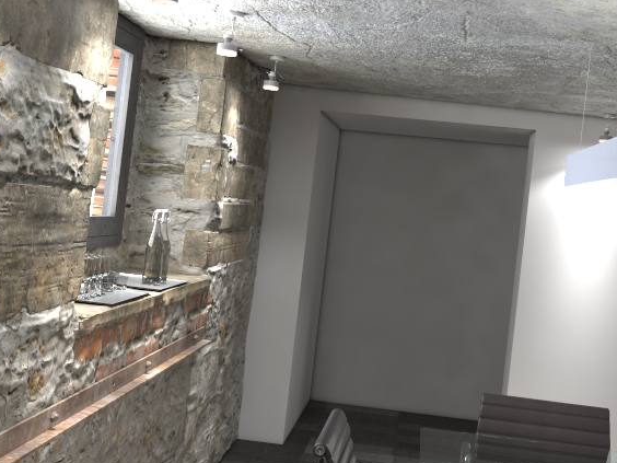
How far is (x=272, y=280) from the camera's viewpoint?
587 cm

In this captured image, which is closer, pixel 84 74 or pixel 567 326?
pixel 84 74

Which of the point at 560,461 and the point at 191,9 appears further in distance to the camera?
the point at 191,9

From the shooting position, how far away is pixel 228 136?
463 cm

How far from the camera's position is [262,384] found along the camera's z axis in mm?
5892

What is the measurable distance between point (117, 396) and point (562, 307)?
3276 millimetres

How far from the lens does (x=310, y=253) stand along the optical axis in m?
6.15

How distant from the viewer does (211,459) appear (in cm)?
515

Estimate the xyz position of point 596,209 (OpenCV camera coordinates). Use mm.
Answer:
(1701, -128, 5630)

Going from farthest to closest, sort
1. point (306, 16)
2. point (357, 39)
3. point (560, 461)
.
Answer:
point (357, 39) → point (306, 16) → point (560, 461)

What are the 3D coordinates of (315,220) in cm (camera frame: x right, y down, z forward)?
(5, -7, 624)

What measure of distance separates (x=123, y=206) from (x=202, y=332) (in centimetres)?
67

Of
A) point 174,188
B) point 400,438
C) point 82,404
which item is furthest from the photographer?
point 400,438

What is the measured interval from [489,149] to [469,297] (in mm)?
1094

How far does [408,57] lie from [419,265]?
3.08 metres

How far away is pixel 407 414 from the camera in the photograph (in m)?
7.08

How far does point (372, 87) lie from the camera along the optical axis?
5.47 metres

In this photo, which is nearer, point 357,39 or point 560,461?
point 560,461

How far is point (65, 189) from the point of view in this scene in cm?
267

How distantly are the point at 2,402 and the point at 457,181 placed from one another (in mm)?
5069

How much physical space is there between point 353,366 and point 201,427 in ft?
8.25

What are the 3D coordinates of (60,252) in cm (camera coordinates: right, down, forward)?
(-67, 5, 269)

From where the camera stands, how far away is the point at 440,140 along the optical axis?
7.08 meters
